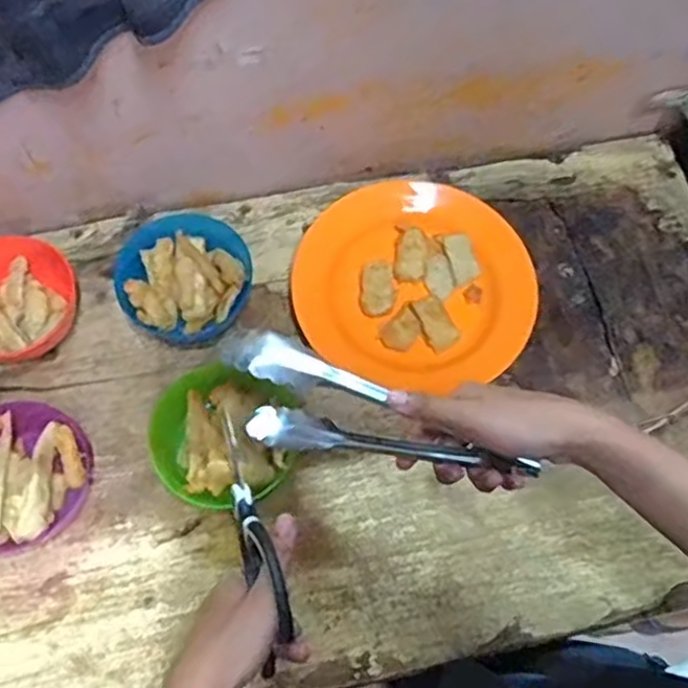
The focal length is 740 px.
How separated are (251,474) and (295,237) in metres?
0.23

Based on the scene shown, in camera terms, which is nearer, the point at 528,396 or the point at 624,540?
the point at 528,396

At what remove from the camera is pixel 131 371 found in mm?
642

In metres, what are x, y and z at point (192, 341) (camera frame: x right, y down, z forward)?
(-0.134, -0.002, 0.653)

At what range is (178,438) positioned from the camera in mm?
605

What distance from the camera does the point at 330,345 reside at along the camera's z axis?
2.090 feet

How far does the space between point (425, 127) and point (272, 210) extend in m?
0.16

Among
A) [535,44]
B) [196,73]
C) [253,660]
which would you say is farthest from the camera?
[535,44]

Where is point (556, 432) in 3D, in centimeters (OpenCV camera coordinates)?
(12.7, 5.3, 44.0)

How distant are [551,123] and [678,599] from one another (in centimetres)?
43.7

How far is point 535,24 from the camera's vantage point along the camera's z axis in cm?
59.0

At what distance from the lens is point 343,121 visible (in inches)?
25.74

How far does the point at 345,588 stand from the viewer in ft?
1.90

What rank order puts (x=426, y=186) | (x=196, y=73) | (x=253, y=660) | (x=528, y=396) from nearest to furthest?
(x=253, y=660) → (x=528, y=396) → (x=196, y=73) → (x=426, y=186)

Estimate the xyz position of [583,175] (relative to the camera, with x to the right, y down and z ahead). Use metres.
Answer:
(0.239, -0.168, 0.732)

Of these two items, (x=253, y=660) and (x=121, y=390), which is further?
(x=121, y=390)

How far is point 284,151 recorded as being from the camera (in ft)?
2.21

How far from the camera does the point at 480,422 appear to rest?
44.6 cm

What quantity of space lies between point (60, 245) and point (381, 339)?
312 mm

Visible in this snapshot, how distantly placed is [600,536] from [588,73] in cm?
40.3

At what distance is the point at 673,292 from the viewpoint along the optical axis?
687mm

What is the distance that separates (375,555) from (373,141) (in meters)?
0.37

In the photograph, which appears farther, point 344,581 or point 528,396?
point 344,581
